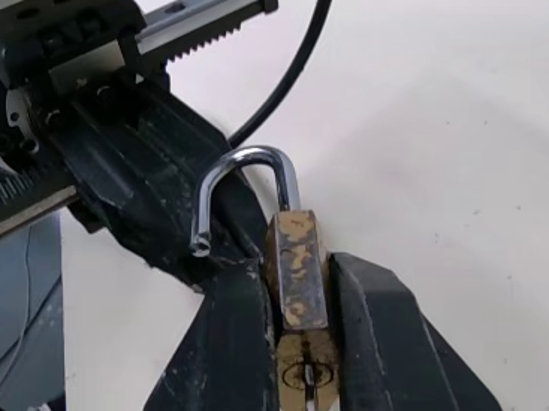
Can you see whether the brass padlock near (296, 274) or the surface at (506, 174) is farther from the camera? the surface at (506, 174)
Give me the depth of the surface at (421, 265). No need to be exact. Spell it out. twenty-three centimetres
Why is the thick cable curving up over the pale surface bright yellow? That cable is black, not yellow.
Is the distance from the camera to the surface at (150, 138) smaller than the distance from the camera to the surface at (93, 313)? yes
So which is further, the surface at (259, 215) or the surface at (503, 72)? the surface at (503, 72)
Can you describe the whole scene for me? Dark gripper fingers hold a worn, brass-coloured padlock with its shiny silver shackle open. Behind it are black mechanical parts with toothed metal strips and a black cable, over a white surface with a few small specks. A grey-blue area with thin cables shows at the lower left.
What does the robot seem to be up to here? Gripping or handling an open padlock
